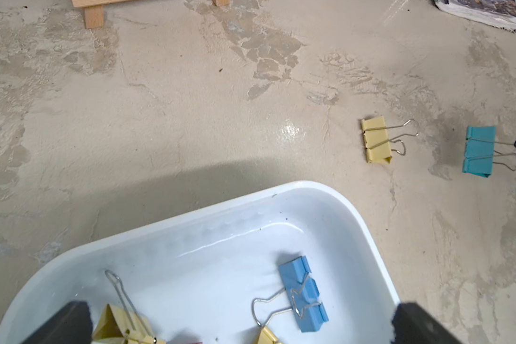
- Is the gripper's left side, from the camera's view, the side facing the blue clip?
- no
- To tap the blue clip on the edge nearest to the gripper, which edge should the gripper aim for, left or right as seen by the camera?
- left
